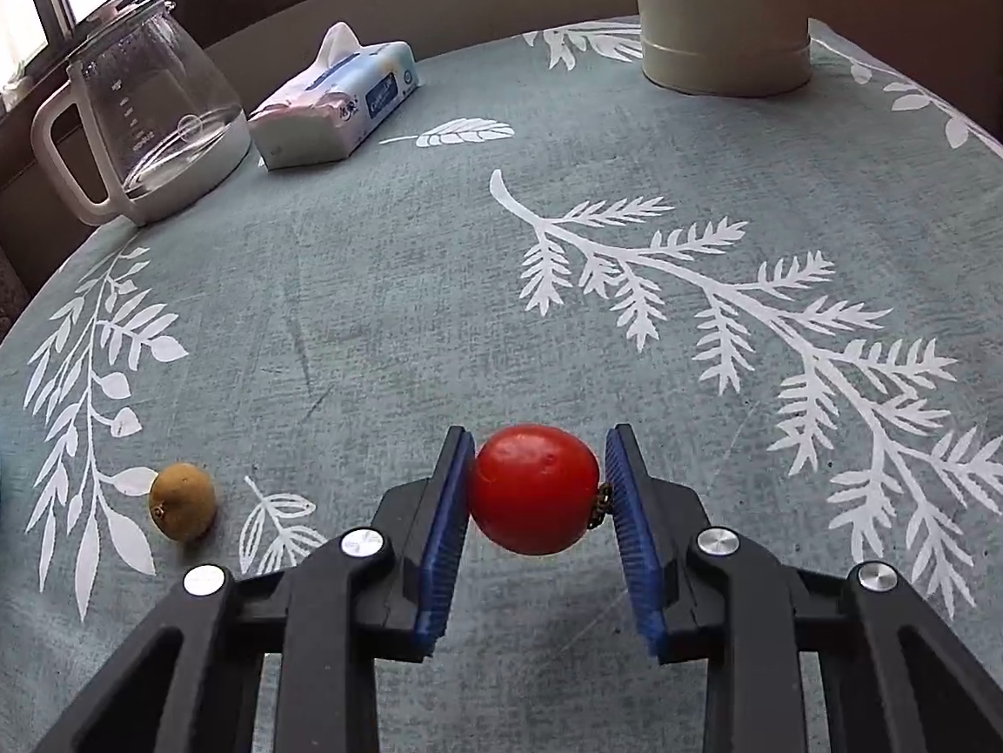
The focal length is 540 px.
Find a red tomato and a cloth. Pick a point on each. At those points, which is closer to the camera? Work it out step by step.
Red tomato: pixel (532, 486), depth ≈ 10.4 cm
Cloth: pixel (846, 321), depth ≈ 16.5 cm
Compare the depths: 10.4 < 16.5
Closer: red tomato
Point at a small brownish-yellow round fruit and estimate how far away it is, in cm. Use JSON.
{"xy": [184, 494], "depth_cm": 14.7}
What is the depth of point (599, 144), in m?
0.28
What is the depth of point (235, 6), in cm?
51.8
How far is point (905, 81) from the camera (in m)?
0.28
